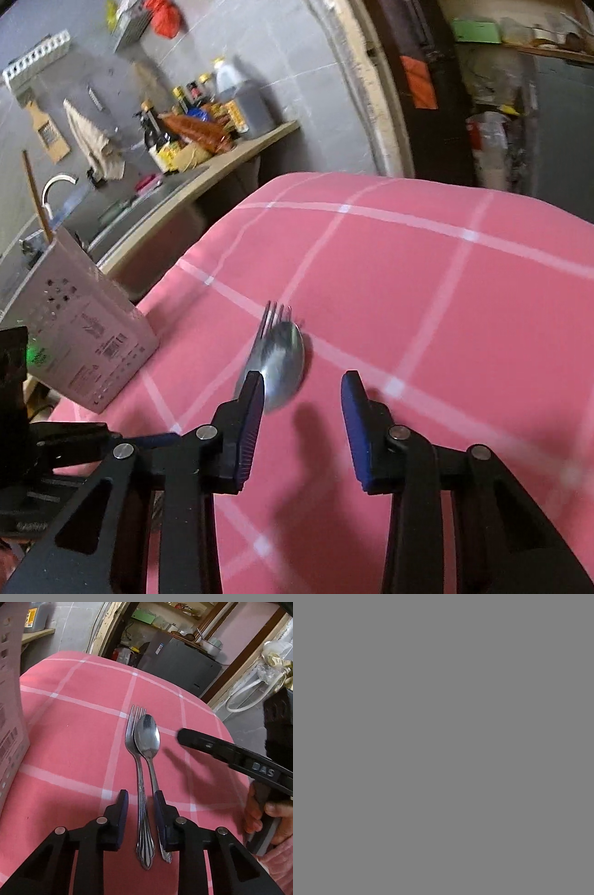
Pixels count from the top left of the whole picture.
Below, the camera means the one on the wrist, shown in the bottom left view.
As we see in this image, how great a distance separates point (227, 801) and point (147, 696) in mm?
206

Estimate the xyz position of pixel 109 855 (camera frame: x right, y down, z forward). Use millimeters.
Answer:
(-29, 85, 83)

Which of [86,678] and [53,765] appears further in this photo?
[86,678]

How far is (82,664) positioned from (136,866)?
0.950 ft

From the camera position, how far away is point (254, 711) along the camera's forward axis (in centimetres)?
57.8

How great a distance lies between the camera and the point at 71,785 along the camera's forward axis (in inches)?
4.07

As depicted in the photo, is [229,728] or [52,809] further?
[229,728]

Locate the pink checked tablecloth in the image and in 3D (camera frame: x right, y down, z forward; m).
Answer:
(75, 741), at (-0.071, -0.007, 0.128)

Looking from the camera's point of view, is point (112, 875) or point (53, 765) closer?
point (112, 875)

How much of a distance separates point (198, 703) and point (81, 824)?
311 mm

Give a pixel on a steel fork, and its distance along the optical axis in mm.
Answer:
(130,743), 158 mm

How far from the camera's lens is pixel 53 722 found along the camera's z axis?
4.98 inches

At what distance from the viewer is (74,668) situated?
18.1 cm

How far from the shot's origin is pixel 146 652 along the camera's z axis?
111.0cm

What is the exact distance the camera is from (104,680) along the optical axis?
0.634 ft

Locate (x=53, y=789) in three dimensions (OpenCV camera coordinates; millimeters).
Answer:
(-78, 33, 93)

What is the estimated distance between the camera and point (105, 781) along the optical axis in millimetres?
121

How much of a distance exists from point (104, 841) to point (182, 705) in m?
0.250

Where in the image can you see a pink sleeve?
(290,854)

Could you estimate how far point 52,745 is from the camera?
0.374ft
